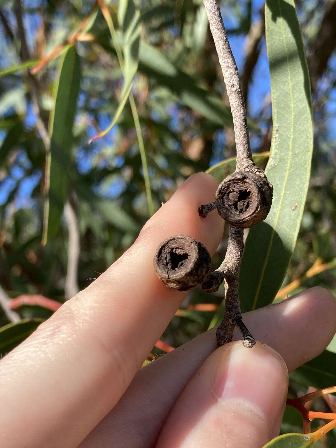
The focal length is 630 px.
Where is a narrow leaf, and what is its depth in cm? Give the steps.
Location: (61, 140)
Opposite edges: (49, 239), (72, 45)
Span in pixels = sqrt((72 - 49)^2 + (239 - 45)^2) = 195 px
Real span ≈ 6.8 cm
Depth = focal length * real span / span in pixels = 630 * 6.8 / 195 = 22.0 cm
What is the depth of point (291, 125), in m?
0.165
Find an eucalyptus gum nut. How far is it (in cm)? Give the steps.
Location: (244, 199)
Opposite edges: (219, 215), (269, 182)
Span in pixels = sqrt((269 - 219)^2 + (215 - 182)^2) = 60 px
Real span ≈ 1.2 cm
Depth = focal length * real span / span in pixels = 630 * 1.2 / 60 = 12.6 cm
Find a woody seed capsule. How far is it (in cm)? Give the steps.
Location: (182, 262)
Opposite edges: (156, 252), (209, 273)
Span in pixels = sqrt((209 - 156)^2 + (273 - 252)^2) = 57 px
Real span ≈ 1.2 cm
Depth = focal length * real span / span in pixels = 630 * 1.2 / 57 = 13.3 cm
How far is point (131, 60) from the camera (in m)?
0.193
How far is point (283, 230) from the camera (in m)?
0.171
